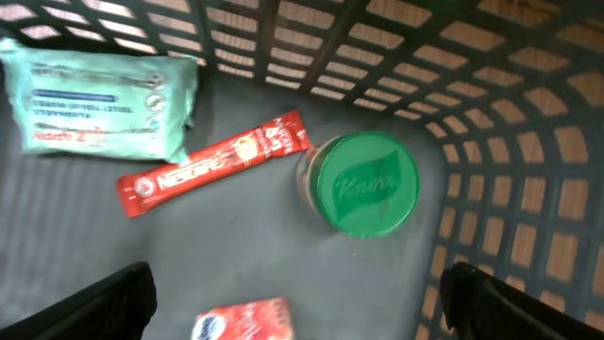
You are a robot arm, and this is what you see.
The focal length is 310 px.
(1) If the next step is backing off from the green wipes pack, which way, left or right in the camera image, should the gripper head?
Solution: right
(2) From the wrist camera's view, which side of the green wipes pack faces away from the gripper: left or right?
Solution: left
